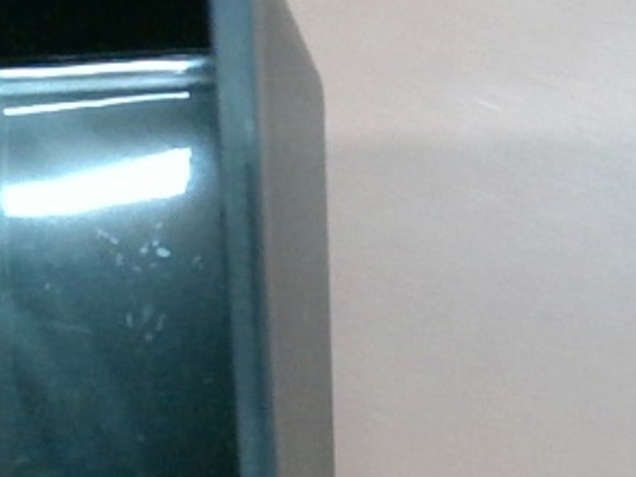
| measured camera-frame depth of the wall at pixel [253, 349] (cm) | 9.4 |
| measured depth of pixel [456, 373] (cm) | 36.6 |
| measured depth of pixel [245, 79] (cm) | 9.1 |
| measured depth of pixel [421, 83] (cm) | 36.5 |
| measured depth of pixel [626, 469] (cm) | 36.4 |
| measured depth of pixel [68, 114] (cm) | 19.5 |
